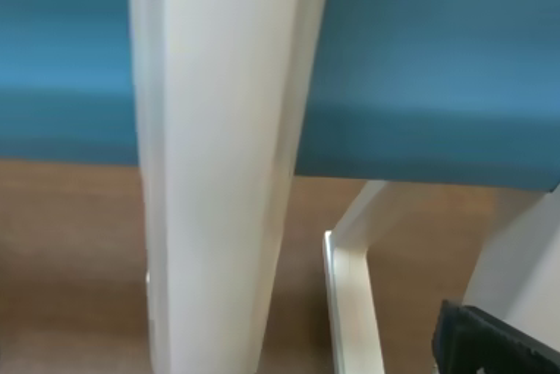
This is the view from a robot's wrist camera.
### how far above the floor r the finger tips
~202 millimetres.

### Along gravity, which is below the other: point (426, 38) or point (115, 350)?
Point (115, 350).

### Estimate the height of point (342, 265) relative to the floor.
~21 millimetres.

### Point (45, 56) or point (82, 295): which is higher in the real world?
Point (45, 56).

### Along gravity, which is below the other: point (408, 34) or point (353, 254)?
Point (353, 254).

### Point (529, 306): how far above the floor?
~190 millimetres.

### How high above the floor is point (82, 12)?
~245 millimetres.

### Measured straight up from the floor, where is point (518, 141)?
~227 millimetres.

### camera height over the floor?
~298 millimetres.

